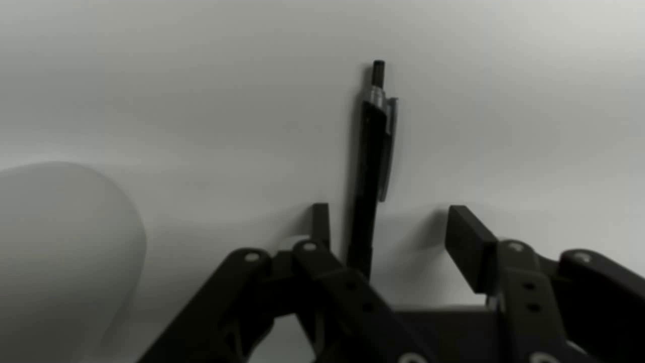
[INFO] the spot at (x=590, y=116) compared to the spot at (x=72, y=45), nearer: the spot at (x=72, y=45)
[INFO] distance from the spot at (x=436, y=110) to the spot at (x=590, y=116): 7.4 cm
[INFO] the spot at (x=171, y=162) to the spot at (x=30, y=195) straight line: 5.1 cm
[INFO] closer to viewer the spot at (x=436, y=110) vs the spot at (x=30, y=195): the spot at (x=30, y=195)
